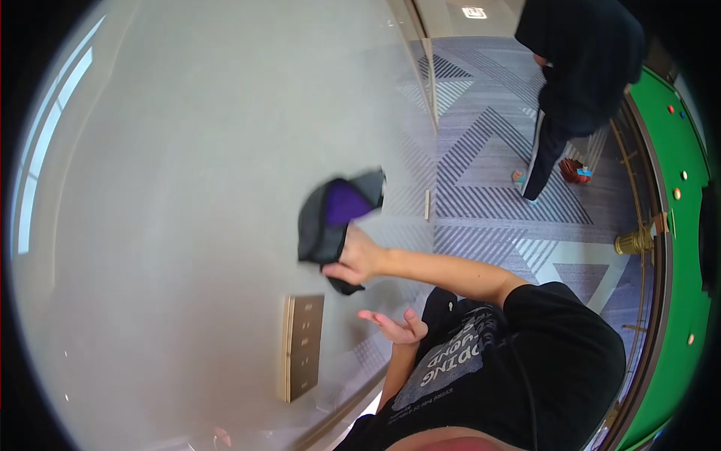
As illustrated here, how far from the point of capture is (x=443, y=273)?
390mm

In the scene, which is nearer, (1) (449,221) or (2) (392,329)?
(2) (392,329)

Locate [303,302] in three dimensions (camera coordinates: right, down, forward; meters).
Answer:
(-0.089, 0.090, 0.310)

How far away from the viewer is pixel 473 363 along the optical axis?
23.0 centimetres

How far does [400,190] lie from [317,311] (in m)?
1.552

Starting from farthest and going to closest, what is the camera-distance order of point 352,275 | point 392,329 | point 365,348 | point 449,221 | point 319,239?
point 449,221
point 365,348
point 352,275
point 392,329
point 319,239

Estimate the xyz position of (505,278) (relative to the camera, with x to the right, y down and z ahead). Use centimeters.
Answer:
(24.5, 7.0, 35.0)

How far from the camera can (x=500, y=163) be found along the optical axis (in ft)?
4.687

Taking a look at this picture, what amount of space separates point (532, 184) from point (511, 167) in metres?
0.388

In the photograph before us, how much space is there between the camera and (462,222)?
1.521 metres

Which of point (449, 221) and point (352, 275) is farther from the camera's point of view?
point (449, 221)

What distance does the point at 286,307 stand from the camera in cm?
29.2

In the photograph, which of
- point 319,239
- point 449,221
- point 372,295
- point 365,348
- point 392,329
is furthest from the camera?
point 449,221

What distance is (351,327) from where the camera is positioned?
0.489 metres

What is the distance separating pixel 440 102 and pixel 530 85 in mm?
955

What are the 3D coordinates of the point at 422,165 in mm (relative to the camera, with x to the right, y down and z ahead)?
(443, -575, 1712)

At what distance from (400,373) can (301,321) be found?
0.258 m

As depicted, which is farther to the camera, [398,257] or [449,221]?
[449,221]

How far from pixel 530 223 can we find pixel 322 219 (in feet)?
5.149

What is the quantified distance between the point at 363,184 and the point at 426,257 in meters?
0.172

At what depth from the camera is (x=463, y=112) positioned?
1.602 m

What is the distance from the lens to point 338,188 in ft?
1.015

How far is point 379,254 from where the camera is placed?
1.358ft
